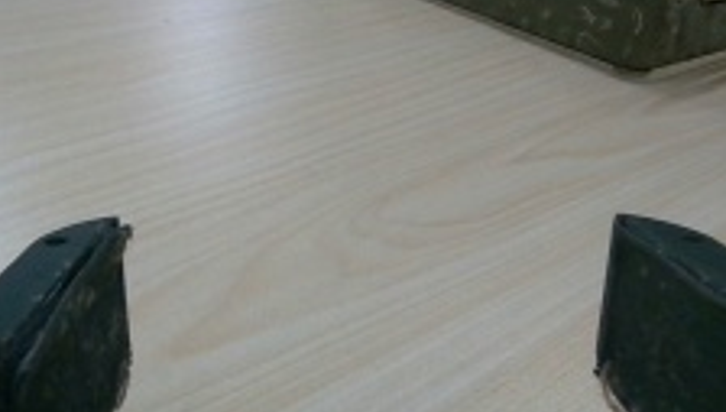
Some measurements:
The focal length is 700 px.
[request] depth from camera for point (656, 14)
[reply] The depth is 34.5 cm.
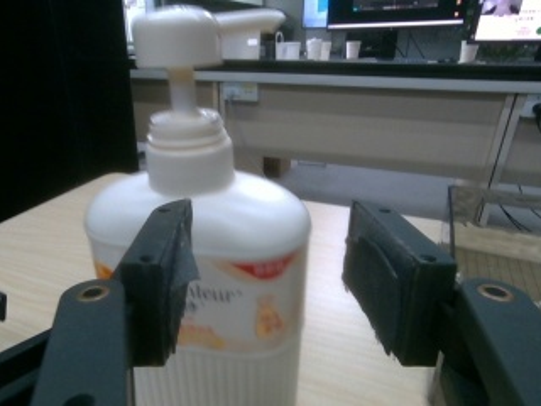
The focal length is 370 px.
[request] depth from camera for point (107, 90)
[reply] The depth is 135.4 cm.
